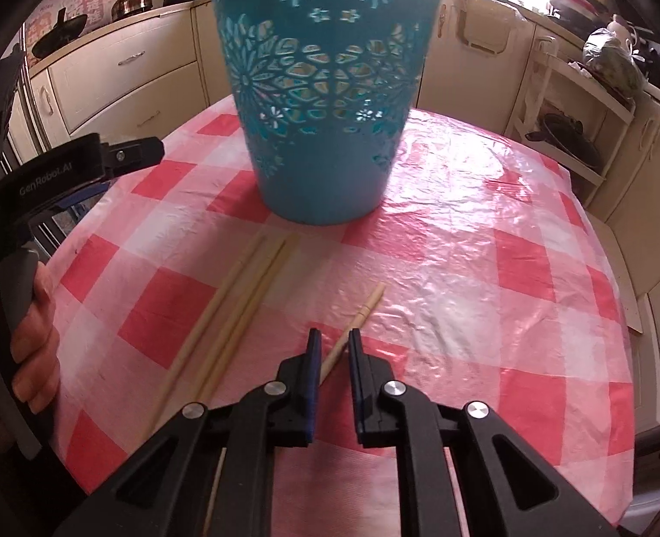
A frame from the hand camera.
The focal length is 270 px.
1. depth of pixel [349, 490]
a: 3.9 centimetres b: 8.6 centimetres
b
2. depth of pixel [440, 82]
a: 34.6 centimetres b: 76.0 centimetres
b
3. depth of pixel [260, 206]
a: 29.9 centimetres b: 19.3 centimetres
b
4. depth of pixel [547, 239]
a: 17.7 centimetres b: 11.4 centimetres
a
